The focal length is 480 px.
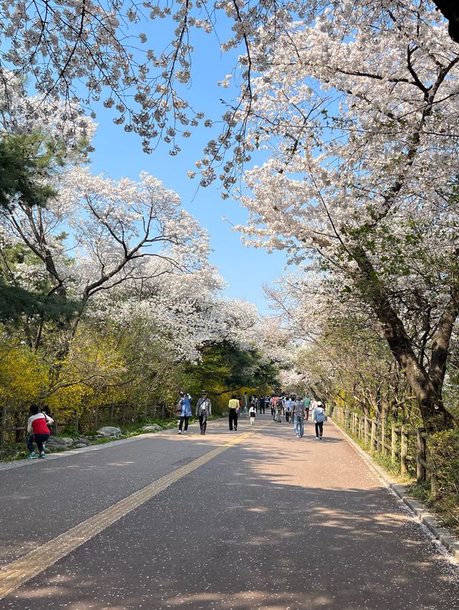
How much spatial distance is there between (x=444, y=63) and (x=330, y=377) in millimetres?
25684

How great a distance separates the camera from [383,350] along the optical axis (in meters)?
12.9

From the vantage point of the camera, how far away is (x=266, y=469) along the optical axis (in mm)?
10562

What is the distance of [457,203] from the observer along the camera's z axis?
671cm

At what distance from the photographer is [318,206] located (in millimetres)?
11562

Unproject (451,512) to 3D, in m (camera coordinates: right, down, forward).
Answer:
(2.79, 2.61, 6.02)

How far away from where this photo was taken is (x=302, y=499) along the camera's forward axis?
7.46 metres

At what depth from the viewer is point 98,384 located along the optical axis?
17344 mm

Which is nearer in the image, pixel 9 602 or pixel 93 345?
pixel 9 602

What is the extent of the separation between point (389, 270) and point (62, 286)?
655 inches

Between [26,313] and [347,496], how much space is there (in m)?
7.70

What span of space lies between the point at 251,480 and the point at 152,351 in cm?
1429

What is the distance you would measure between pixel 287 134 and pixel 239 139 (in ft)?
8.32

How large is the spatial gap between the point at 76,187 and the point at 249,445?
14.2 metres

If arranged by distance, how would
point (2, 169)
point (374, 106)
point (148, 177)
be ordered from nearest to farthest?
point (374, 106), point (2, 169), point (148, 177)

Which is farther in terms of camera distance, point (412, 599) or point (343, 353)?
point (343, 353)

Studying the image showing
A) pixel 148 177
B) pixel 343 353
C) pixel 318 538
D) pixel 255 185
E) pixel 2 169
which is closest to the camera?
pixel 318 538

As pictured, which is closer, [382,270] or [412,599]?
[412,599]

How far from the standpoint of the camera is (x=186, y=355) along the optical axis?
1120 inches

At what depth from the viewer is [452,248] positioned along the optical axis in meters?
7.57

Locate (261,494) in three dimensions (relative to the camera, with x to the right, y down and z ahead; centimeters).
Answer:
(52, 308, 776)

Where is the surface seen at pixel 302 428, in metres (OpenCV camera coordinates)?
(3.05, 5.18, 20.02)

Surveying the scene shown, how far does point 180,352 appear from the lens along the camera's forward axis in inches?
1102
